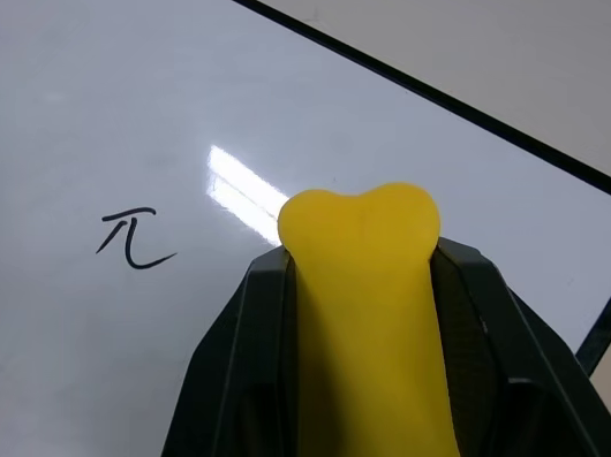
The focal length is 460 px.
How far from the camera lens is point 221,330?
71 mm

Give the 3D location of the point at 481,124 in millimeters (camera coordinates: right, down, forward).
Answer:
(61, -36, 154)

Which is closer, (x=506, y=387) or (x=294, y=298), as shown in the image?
(x=506, y=387)

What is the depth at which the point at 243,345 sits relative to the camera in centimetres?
6.8

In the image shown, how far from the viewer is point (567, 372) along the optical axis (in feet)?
0.206

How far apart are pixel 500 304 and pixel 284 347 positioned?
0.114ft

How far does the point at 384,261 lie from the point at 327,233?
1.3 centimetres

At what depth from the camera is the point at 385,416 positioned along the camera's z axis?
0.276 feet

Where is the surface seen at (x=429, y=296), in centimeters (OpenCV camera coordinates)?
(2.4, 1.3, 9.0)

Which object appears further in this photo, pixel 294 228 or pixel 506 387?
pixel 294 228

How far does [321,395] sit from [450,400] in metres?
0.024

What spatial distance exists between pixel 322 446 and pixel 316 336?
0.065 feet

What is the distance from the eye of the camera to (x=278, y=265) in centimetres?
8.7

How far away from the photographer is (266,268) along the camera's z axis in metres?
0.085

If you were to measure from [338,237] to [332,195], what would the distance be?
0.011 metres

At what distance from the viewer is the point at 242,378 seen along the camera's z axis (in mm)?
64

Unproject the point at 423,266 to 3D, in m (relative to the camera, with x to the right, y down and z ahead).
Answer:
(0.024, 0.008, 0.090)

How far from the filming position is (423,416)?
0.277ft

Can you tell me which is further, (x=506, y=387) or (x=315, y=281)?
(x=315, y=281)

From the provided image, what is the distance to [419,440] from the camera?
83mm

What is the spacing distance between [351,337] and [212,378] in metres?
0.031
